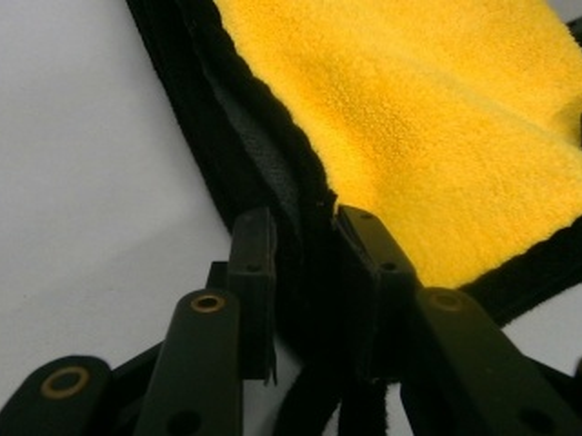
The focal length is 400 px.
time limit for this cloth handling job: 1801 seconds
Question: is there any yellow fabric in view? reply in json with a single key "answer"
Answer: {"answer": "yes"}

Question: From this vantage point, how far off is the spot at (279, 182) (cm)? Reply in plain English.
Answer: The depth is 10 cm.

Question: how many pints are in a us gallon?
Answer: there are 8 pints in a us gallon.

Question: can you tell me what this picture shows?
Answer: a dark two-fingered gripper is at the black edge of a fluffy yellow cloth lying on a pale surface.

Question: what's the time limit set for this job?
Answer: the time limit is 1801 seconds.

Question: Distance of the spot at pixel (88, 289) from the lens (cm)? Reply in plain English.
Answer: Close to 10 cm.

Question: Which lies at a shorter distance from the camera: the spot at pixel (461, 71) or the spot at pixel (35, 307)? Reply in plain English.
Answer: That would be the spot at pixel (35, 307).

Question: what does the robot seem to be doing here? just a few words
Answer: gripping a cloth by its edge

